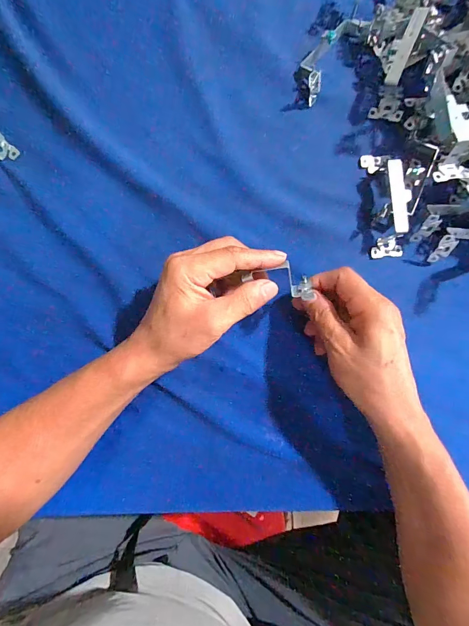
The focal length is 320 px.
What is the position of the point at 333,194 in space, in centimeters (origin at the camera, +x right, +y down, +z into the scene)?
(10.4, -12.4, 34.0)

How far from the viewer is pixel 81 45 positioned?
12.99 inches

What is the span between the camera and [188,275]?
246 millimetres

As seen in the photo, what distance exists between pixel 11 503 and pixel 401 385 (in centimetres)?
32.0

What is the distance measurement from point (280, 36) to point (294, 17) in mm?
25

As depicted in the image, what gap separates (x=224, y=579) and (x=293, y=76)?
1.883 ft

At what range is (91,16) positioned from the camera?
33.2cm

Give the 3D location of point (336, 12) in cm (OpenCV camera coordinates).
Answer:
(10.7, -31.4, 34.0)

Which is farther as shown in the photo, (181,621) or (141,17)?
(141,17)

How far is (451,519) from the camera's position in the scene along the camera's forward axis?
250 millimetres

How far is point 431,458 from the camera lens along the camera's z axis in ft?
0.821

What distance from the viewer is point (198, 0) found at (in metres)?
0.338

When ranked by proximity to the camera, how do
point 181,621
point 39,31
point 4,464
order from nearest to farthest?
point 4,464 < point 181,621 < point 39,31

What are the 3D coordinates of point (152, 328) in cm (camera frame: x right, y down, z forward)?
(-6.6, 1.3, 25.9)

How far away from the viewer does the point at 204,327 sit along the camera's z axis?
0.247m

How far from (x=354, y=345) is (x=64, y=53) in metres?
0.399

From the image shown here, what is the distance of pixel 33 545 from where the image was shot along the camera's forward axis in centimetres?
37.9

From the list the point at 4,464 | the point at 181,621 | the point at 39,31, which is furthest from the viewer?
the point at 39,31

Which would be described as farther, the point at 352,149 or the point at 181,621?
the point at 352,149

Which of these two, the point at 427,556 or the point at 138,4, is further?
the point at 138,4

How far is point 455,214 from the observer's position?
33.6 cm

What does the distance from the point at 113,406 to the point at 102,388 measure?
0.069 feet

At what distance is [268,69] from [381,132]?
0.437ft
